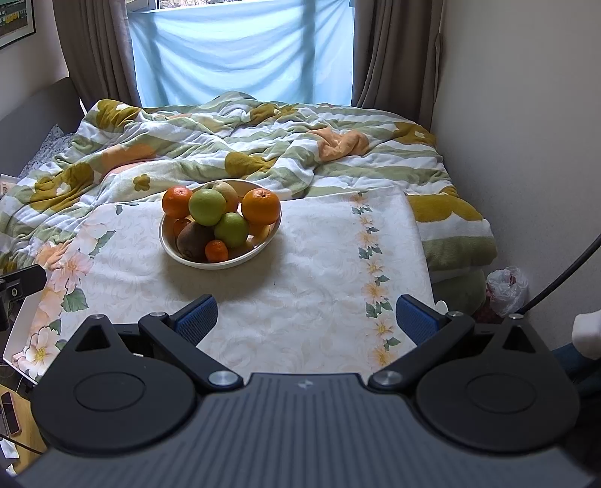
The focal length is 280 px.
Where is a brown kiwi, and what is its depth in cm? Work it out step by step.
Position in the image: (194, 237)
Endpoints: (188, 259), (200, 224)
Apparent span = √((200 - 188)² + (259 - 224)²) = 37 px
Actual span ≈ 5.3 cm
Depth = focal length · actual span / apparent span = 280 · 5.3 / 37 = 40.1 cm
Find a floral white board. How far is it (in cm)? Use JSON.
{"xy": [319, 270], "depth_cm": 39.6}
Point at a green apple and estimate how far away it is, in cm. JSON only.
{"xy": [207, 207], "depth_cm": 37.3}
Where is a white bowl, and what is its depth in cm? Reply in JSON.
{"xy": [165, 240], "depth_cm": 39.2}
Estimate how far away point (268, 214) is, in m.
0.398
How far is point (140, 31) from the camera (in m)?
1.124
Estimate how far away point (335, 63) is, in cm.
136.8
